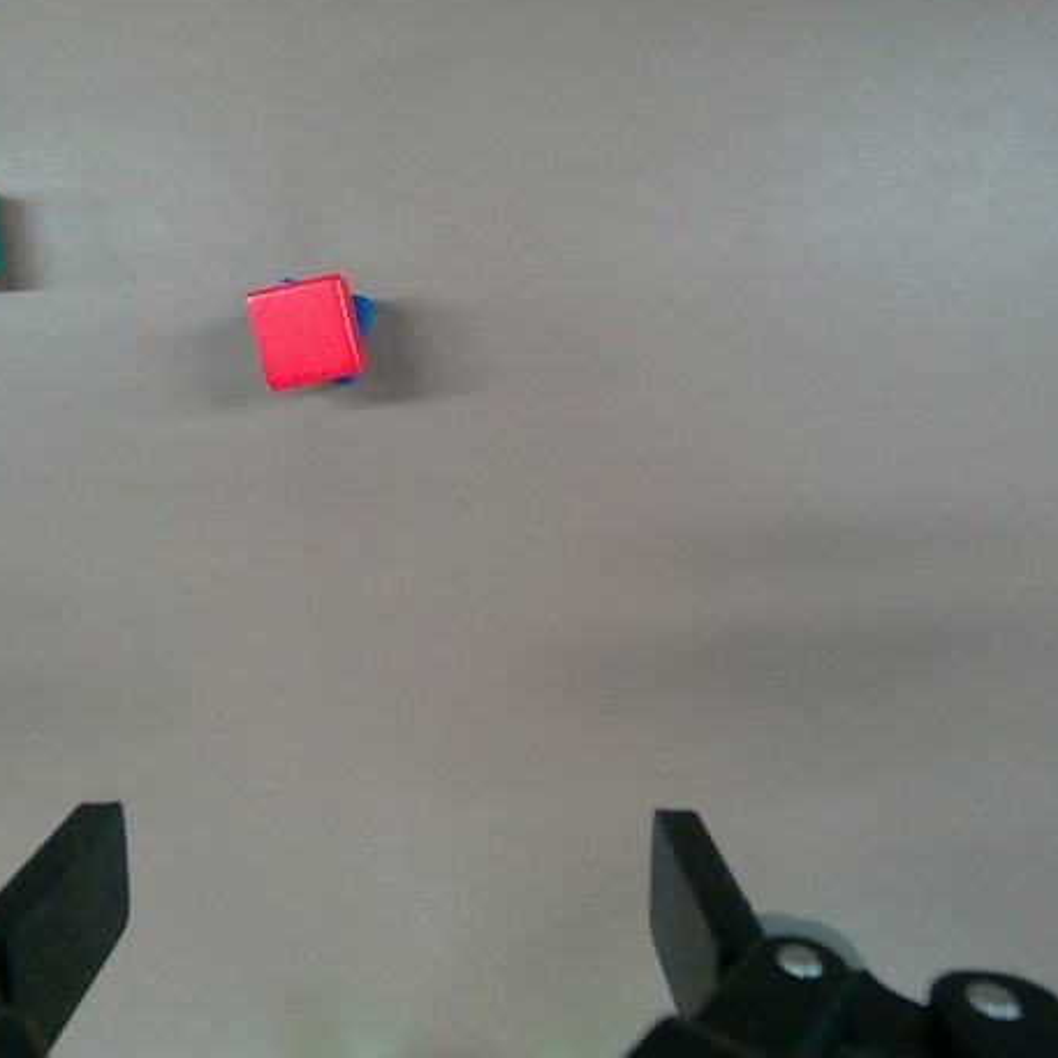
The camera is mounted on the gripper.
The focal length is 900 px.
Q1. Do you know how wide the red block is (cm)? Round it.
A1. 5 centimetres

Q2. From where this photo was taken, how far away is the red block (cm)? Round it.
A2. 45 centimetres

